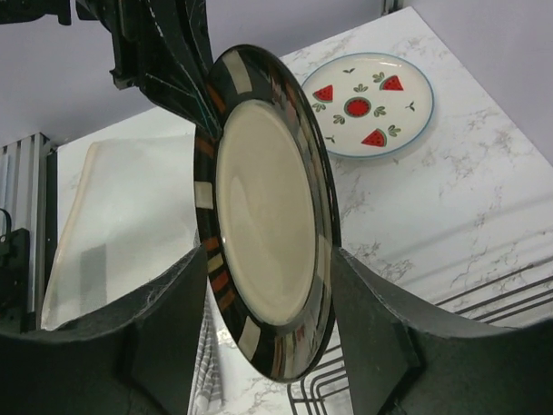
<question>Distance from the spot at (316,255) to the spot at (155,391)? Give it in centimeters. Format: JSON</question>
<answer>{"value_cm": 11.9}</answer>
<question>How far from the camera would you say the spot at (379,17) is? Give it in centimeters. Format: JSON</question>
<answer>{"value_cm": 69.7}</answer>
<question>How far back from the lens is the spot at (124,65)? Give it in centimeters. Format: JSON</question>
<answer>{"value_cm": 28.7}</answer>
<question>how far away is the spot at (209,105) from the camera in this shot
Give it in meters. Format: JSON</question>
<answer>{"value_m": 0.280}</answer>
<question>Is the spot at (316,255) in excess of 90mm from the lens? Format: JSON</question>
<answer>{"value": true}</answer>
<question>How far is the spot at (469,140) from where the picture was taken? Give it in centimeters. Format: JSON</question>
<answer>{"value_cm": 49.7}</answer>
